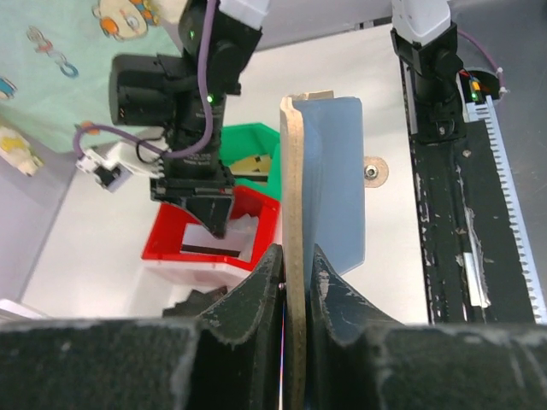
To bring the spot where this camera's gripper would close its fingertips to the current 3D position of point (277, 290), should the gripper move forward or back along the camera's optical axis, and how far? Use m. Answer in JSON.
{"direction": "back", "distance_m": 0.049}

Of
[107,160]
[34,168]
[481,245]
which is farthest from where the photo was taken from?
[34,168]

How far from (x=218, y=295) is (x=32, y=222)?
18.12 inches

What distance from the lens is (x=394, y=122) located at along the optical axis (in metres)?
0.610

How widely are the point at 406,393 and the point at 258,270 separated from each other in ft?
0.276

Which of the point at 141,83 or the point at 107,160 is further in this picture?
the point at 107,160

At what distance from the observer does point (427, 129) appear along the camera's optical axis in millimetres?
569

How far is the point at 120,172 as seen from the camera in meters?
0.436

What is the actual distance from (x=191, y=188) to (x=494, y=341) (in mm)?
429

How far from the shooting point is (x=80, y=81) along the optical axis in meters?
0.642

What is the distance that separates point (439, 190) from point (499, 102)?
0.615 feet

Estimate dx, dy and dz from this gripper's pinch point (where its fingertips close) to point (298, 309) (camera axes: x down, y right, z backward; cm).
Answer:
(0.9, -0.2, 5.0)

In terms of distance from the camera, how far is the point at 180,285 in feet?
1.934

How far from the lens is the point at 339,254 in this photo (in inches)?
7.32

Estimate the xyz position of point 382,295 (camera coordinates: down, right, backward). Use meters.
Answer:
(0.120, 0.144, -0.478)

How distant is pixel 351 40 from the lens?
2.460ft

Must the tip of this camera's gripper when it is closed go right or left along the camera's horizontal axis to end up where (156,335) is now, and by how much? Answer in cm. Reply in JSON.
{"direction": "left", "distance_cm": 2.0}

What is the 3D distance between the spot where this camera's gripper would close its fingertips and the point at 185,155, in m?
0.297

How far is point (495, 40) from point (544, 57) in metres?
0.089

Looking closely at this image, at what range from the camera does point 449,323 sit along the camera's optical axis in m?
0.430

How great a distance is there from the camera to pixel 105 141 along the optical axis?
2.477 feet

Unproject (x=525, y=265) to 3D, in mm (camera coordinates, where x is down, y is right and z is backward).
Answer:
(74, 310, -430)

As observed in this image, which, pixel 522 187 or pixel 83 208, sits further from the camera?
pixel 83 208

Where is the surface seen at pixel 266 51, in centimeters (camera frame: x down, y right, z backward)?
(-34.1, -1.5, -82.5)

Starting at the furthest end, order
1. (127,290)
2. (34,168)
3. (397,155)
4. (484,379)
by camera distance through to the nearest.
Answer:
(34,168) → (127,290) → (397,155) → (484,379)

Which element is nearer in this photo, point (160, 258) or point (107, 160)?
point (107, 160)

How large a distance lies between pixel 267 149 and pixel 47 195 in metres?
0.491
